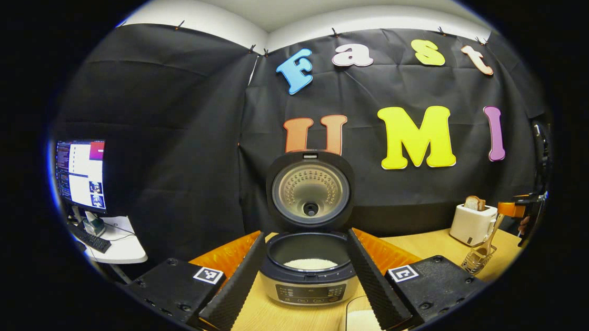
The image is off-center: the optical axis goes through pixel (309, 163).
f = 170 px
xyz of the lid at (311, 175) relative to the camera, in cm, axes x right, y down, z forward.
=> (0.4, 3.4, 38.1)
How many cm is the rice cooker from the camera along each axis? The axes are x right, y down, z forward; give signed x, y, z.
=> (-0.2, 22.0, 21.9)
